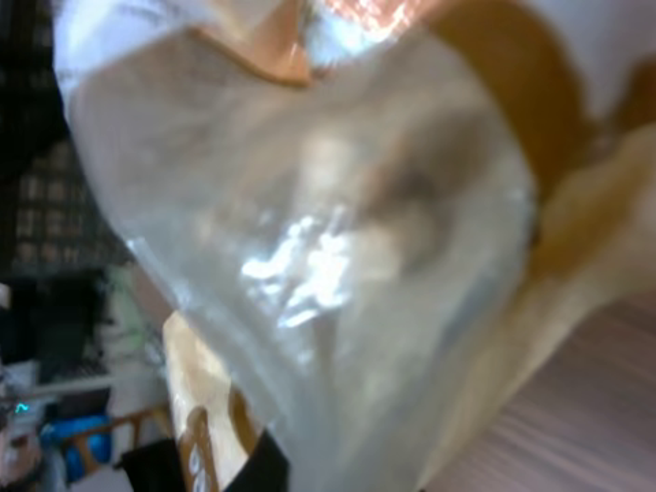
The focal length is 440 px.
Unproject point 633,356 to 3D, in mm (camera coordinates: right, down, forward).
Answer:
(180, 65, 255)

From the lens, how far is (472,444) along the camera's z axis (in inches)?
12.97

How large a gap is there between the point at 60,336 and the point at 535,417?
356.6 centimetres

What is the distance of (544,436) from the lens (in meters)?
0.29

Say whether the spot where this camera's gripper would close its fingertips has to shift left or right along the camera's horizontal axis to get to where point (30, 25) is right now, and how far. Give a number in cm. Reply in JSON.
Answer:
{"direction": "left", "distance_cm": 27.8}

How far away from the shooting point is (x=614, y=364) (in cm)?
26.2

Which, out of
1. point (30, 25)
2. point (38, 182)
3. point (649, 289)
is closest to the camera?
point (649, 289)

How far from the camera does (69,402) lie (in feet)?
9.29

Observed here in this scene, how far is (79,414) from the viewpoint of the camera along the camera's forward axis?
2863mm

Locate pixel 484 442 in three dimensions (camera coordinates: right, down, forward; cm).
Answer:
(11.5, 14.4, 32.2)

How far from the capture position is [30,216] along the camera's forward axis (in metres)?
0.46

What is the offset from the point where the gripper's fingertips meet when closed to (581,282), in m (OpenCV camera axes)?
(0.150, -0.013, 0.166)

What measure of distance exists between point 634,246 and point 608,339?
0.195 ft

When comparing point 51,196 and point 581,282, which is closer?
point 581,282

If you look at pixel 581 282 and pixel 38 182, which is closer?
pixel 581 282

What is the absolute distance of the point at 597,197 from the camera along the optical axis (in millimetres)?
248

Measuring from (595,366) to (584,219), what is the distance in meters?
0.09

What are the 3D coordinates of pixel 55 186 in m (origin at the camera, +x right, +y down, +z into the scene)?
(-0.282, -0.062, 0.462)

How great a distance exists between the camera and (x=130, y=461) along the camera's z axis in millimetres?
401

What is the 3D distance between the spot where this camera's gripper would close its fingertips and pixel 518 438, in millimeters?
266

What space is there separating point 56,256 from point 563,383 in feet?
1.63

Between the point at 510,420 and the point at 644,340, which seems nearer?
the point at 644,340

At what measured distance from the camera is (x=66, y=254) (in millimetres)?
492

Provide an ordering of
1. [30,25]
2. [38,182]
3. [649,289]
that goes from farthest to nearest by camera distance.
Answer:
[38,182] → [30,25] → [649,289]

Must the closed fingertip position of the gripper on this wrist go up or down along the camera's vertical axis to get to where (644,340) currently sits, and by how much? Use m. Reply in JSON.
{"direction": "down", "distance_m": 0.021}

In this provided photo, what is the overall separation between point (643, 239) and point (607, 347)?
69 mm

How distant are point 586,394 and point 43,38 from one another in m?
0.54
